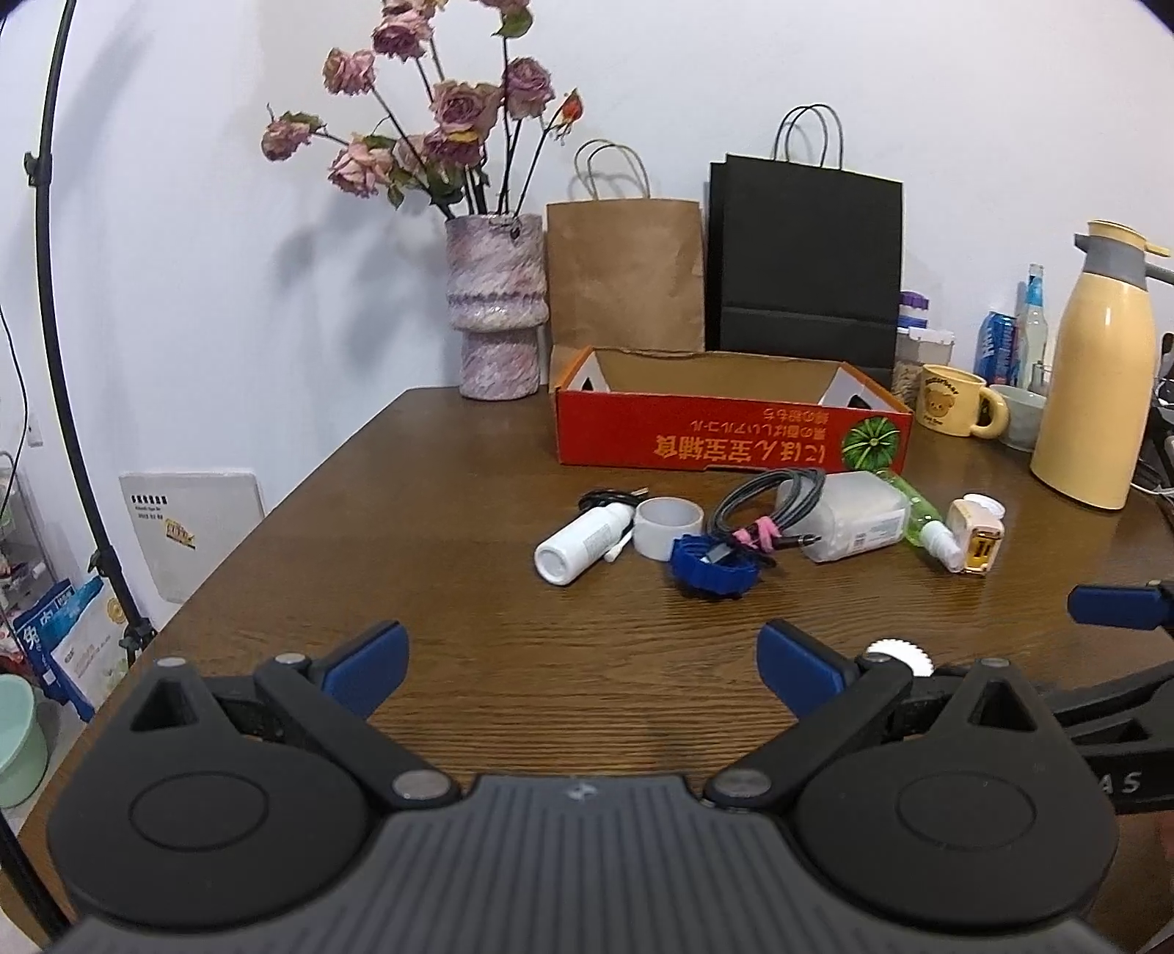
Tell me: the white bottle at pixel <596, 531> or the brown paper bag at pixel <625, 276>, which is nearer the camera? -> That would be the white bottle.
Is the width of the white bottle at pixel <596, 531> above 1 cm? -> Yes.
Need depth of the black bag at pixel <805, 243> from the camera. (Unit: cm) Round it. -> Roughly 61 cm from the viewpoint.
